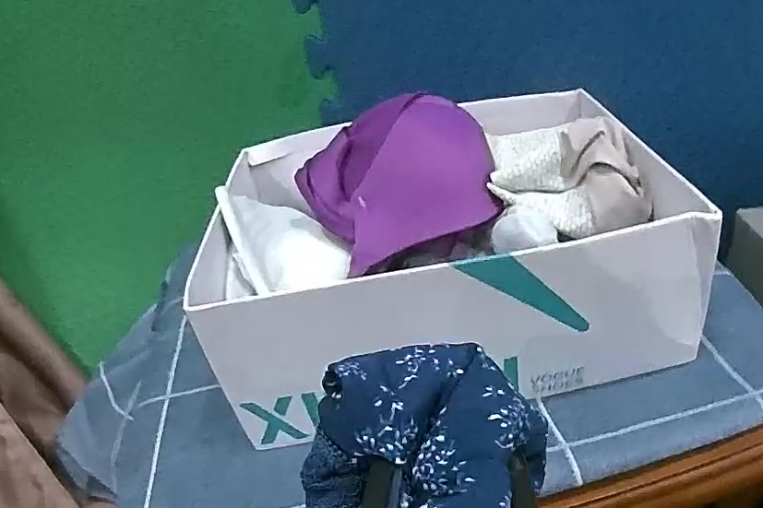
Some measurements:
Query: Is the purple garment at (400, 180) thinner than 0.06 metres across? Reply YES or NO.
Result: NO
Query: Relative to the photo, should the white box at (616, 304) be pushed down or up so it arrives at the purple garment at (400, 180)?
Result: Up
Query: To reach the white box at (616, 304), does the purple garment at (400, 180) need to go left or right, judging by the image?
Result: Right
